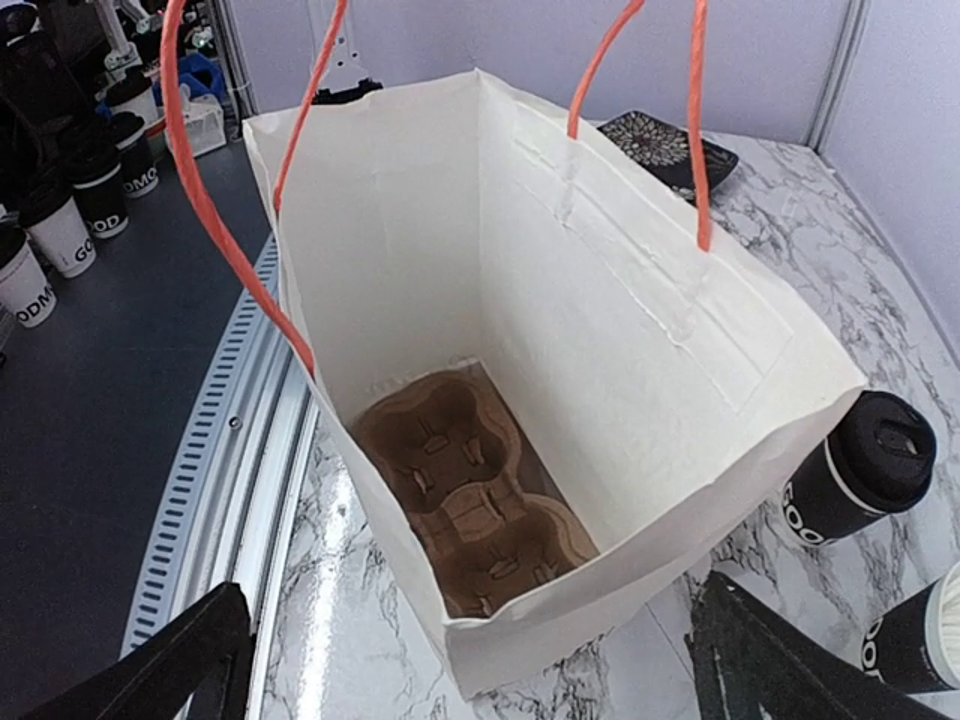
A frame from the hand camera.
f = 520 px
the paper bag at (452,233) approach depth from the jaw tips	8.7 inches.
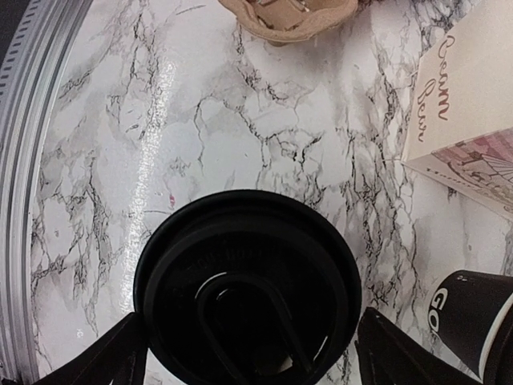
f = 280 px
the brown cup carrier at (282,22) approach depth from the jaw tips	7.7 inches.
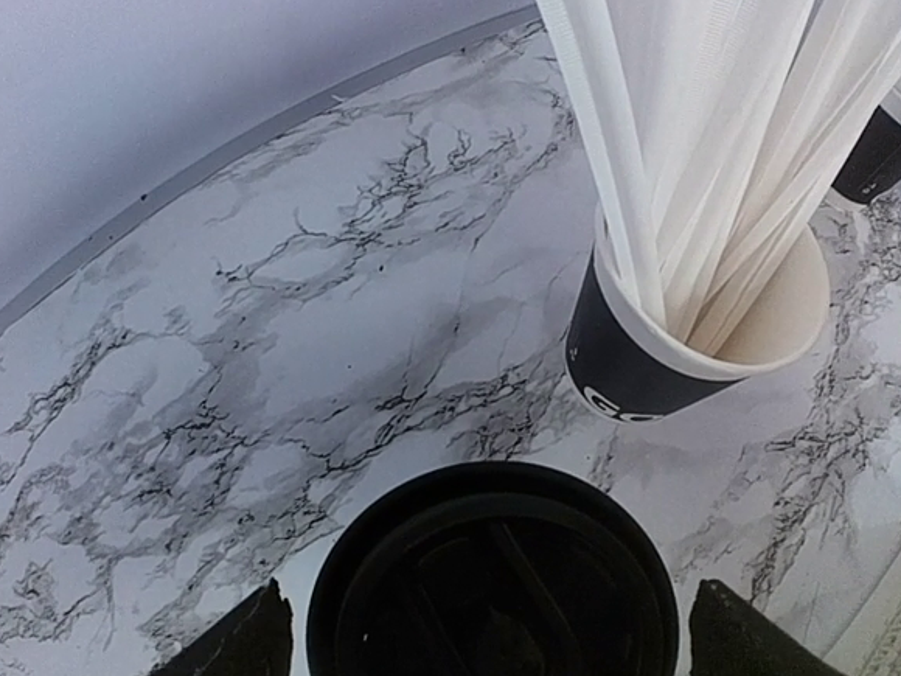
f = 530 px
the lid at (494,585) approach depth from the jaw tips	0.4 inches.
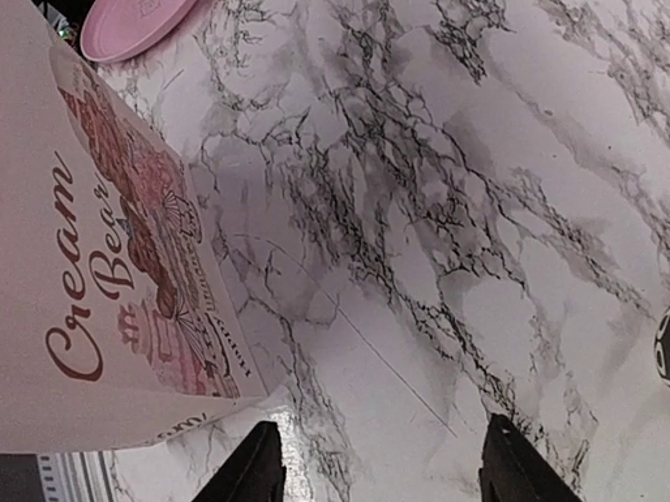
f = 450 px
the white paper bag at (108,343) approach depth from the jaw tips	2.1 inches.
